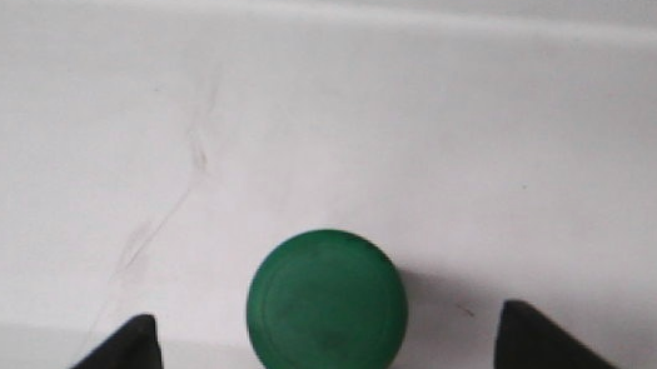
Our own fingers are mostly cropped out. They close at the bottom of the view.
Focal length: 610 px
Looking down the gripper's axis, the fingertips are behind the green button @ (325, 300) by 2.8 centimetres.
